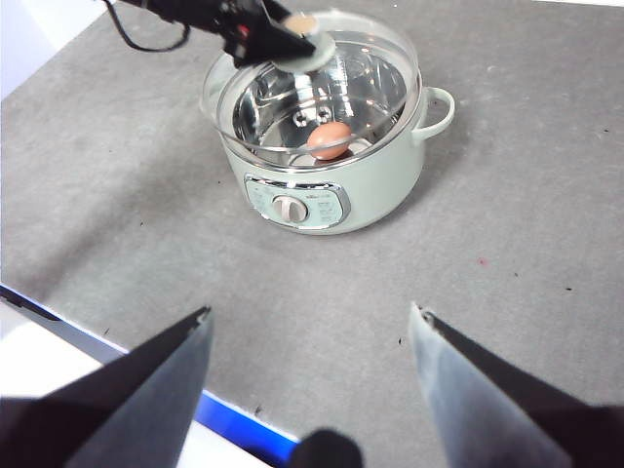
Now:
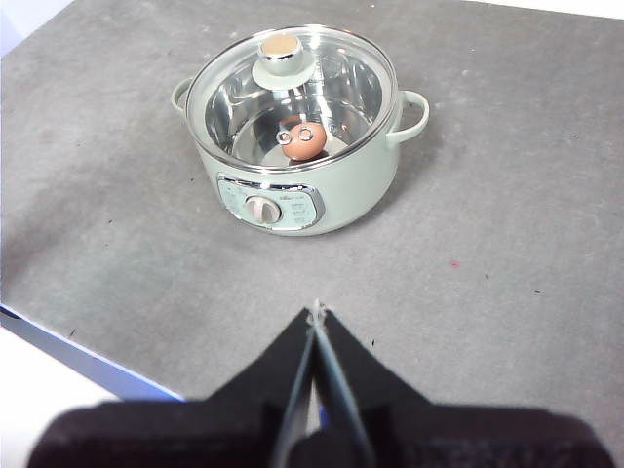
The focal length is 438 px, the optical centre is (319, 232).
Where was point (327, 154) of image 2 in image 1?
[352, 153]
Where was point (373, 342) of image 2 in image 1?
[400, 341]
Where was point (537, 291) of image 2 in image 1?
[568, 288]
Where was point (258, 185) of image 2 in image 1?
[285, 185]
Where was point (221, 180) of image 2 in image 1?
[249, 181]
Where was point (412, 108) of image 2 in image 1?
[437, 106]
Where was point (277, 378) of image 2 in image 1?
on the gripper
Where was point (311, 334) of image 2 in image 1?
on the gripper
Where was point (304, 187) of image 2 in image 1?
[330, 186]
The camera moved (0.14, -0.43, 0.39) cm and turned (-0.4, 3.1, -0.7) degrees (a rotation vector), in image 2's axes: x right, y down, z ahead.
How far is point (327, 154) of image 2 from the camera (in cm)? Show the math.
Same point in image 1: (352, 153)
Lens distortion: small
With the camera's turn undone = (352, 153) rotated by (0.4, -3.1, 0.7) degrees = (329, 150)
Shift in y = 150 - 154 = -4 px, too small to triangulate
Depth ≈ 57.6 cm
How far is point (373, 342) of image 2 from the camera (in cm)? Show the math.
Same point in image 1: (400, 341)
Lens distortion: small
With the camera's turn undone = (400, 341) rotated by (0.4, -3.1, 0.7) degrees = (374, 338)
Shift in y = 338 - 342 = -4 px, too small to triangulate
Depth ≈ 46.5 cm
